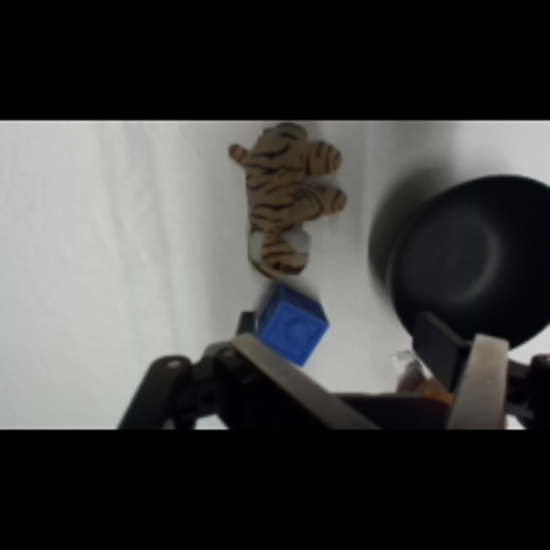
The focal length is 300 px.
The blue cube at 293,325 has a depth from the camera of 29 cm.
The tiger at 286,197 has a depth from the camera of 25 cm.
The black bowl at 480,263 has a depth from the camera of 33 cm.
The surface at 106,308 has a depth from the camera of 33 cm.
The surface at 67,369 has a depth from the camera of 35 cm.
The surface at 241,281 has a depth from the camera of 33 cm.
